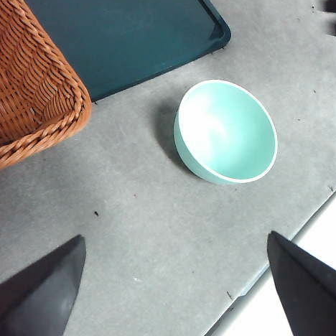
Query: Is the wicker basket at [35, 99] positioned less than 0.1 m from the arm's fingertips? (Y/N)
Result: N
